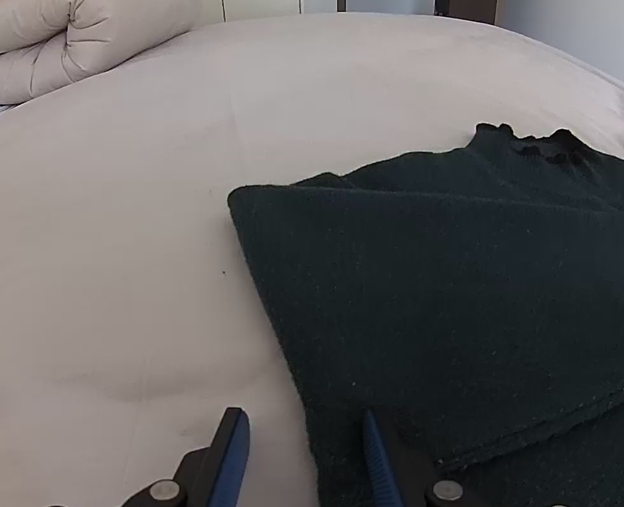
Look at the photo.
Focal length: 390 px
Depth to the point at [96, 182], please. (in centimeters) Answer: Roughly 26.7 centimeters.
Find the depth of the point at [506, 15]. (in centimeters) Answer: Roughly 179.0 centimeters.
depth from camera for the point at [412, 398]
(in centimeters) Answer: Roughly 11.2 centimeters.
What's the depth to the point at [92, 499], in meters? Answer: Roughly 0.096 meters.
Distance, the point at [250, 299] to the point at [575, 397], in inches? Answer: Roughly 5.3 inches.
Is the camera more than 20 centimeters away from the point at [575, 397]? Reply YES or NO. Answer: NO.
